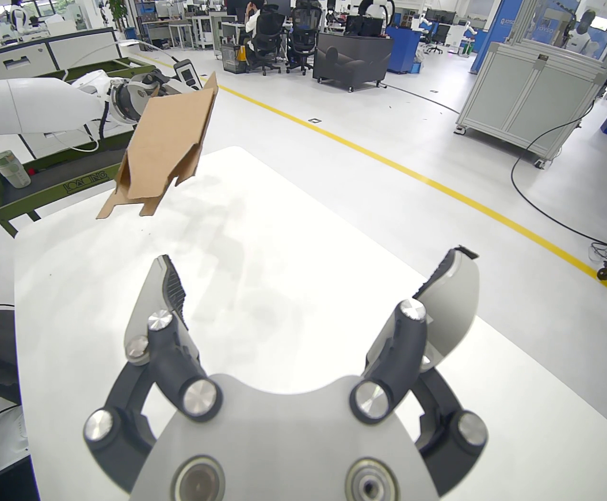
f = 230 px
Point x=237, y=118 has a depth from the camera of 2.35 metres.
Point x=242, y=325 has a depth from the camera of 0.35 metres.
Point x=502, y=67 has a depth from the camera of 1.93 metres.
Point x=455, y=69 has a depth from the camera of 4.78 metres.
